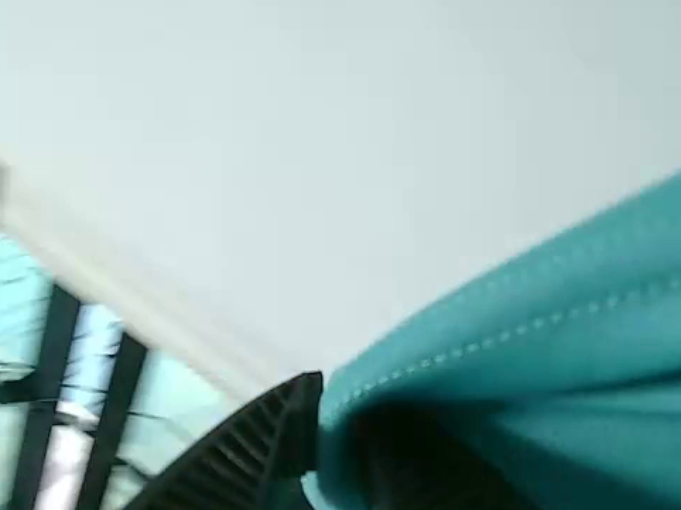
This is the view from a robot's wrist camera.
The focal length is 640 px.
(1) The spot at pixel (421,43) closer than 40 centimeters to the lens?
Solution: nope
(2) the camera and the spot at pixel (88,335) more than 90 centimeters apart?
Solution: yep
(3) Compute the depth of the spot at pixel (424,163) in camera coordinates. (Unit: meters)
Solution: 0.522 meters
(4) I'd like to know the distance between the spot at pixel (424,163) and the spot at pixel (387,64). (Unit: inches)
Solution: 3.3 inches
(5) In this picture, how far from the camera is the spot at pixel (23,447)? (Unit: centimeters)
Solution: 154.7 centimeters
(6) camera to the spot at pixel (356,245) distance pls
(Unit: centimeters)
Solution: 57.7 centimeters
